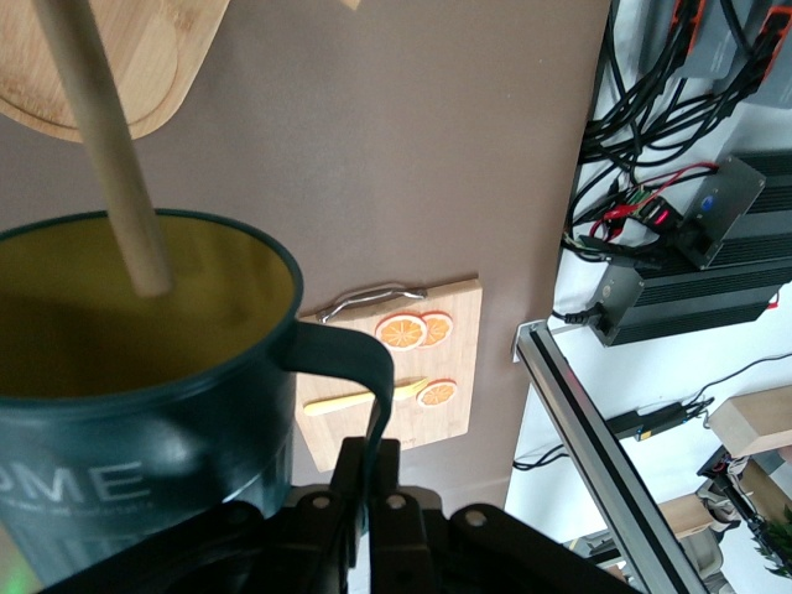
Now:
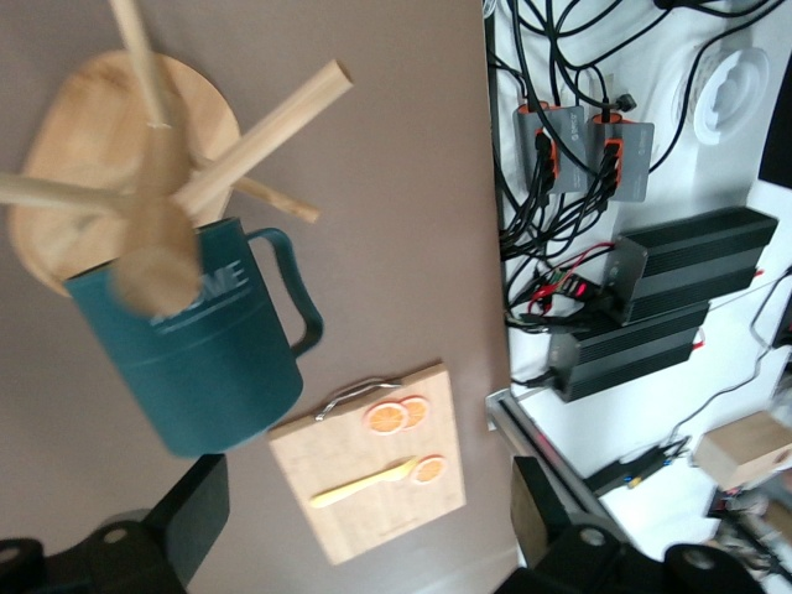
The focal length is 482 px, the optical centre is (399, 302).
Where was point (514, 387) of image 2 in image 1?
[551, 320]
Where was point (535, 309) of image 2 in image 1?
[599, 233]
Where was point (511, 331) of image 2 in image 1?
[565, 254]
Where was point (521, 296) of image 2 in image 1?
[589, 213]
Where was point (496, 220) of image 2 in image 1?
[587, 109]
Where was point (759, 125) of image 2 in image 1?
out of view
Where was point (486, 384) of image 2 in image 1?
[522, 311]
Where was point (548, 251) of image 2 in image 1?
[641, 160]
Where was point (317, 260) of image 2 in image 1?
[347, 119]
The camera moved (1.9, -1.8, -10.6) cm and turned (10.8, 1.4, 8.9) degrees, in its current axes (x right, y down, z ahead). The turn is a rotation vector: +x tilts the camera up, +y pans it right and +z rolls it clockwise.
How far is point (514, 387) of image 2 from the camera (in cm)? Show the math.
Same point in image 1: (551, 320)
Lens distortion: small
Corrected for the turn = (551, 320) rotated by (-10.8, -1.4, -8.9) degrees = (549, 388)
Parallax in x = 549 - 514 = 35 px
Pixels from centre = 549 - 399 = 150 px
Depth = (focal length · move right - pixels from centre · move ahead) / parallax = (482 · 1.9 - 150 · (-10.6)) / 35 = (915.8 - (-1590)) / 35 = 2505.8 / 35 = 71.6 cm
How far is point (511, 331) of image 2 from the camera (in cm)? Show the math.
Same point in image 1: (565, 254)
Lens distortion: small
Corrected for the turn = (565, 254) rotated by (-10.8, -1.4, -8.9) degrees = (549, 321)
Parallax in x = 549 - 511 = 38 px
Pixels from centre = 549 - 399 = 150 px
Depth = (focal length · move right - pixels from centre · move ahead) / parallax = (482 · 1.9 - 150 · (-10.6)) / 38 = (915.8 - (-1590)) / 38 = 2505.8 / 38 = 65.9 cm
